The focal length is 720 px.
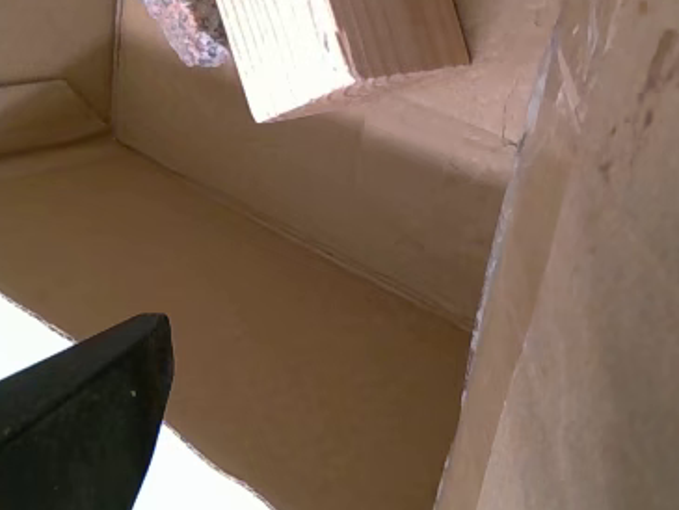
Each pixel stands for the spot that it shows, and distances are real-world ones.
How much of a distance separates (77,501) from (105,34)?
0.856 feet

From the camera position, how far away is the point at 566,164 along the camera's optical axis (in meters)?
0.085

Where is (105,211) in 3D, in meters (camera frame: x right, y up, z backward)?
(-0.087, 0.017, -0.276)

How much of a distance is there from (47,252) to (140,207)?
46mm

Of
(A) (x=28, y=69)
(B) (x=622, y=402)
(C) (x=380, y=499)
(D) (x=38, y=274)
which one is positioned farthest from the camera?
(A) (x=28, y=69)

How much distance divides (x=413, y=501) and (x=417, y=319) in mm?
79

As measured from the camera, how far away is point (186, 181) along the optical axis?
1.018ft

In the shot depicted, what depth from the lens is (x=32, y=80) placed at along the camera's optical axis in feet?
0.952

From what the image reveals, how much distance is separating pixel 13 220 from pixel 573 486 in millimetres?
237

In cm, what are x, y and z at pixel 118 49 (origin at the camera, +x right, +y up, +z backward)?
(-9.4, 8.8, -31.2)

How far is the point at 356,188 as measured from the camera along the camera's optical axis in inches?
10.11

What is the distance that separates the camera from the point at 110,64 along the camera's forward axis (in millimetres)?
315

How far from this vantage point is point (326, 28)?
168mm

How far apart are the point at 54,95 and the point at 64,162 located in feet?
0.091

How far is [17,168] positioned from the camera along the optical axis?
0.293m

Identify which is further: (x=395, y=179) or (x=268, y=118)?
(x=395, y=179)

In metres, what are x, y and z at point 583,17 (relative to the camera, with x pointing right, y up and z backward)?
(0.030, 0.029, -0.086)

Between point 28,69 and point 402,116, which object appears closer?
point 402,116

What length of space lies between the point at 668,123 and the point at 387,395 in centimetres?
16.1

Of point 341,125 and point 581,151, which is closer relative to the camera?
point 581,151

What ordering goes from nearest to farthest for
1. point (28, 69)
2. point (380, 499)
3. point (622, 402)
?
point (622, 402) < point (380, 499) < point (28, 69)

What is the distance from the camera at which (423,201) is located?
9.47 inches

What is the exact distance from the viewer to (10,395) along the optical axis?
82 mm
